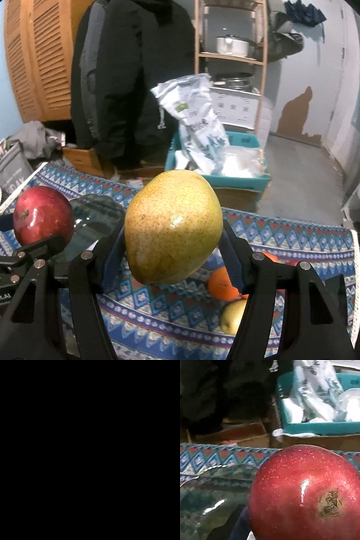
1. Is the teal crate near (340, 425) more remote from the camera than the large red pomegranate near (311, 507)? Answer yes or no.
yes
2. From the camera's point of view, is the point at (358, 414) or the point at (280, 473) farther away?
the point at (358, 414)
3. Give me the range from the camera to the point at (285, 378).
0.656m
